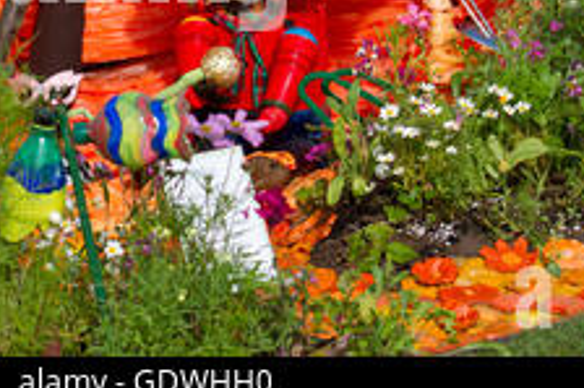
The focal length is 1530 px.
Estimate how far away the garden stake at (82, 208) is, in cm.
281.4
